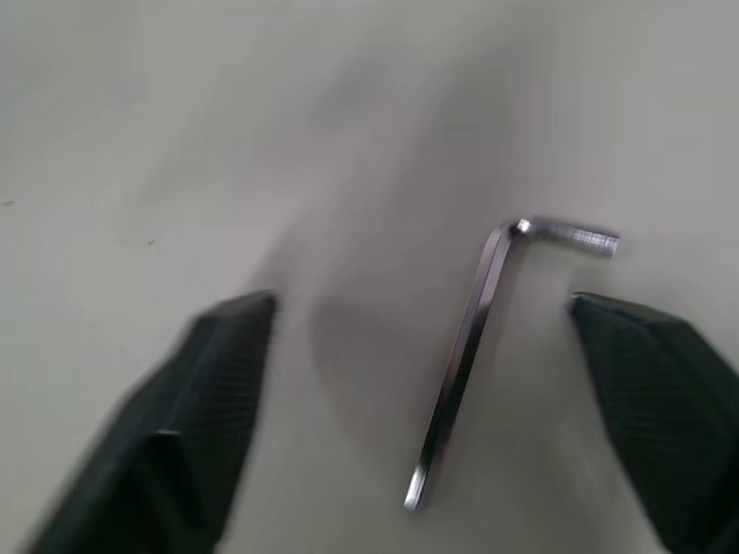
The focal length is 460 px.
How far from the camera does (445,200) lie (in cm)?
10.7

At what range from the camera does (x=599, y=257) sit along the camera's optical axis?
3.87 inches

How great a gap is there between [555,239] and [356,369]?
2.08 inches

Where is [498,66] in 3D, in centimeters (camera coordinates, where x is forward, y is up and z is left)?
(11.3, 5.2, -3.3)

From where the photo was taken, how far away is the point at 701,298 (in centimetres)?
9.3

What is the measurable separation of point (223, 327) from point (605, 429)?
7.3cm

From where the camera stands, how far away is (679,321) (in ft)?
0.24

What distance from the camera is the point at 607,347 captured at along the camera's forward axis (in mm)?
80

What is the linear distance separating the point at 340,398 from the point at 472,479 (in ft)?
0.10

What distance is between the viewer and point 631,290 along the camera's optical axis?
0.10m

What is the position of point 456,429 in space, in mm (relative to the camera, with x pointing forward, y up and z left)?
(94, -32, -19)

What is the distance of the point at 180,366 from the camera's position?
2.59 inches

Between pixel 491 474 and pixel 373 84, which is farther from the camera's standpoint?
pixel 373 84

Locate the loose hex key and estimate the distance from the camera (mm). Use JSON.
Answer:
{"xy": [468, 345], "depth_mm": 98}

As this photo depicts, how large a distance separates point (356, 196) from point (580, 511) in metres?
0.08

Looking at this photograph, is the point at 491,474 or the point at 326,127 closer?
the point at 491,474

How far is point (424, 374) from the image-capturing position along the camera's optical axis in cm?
9.8
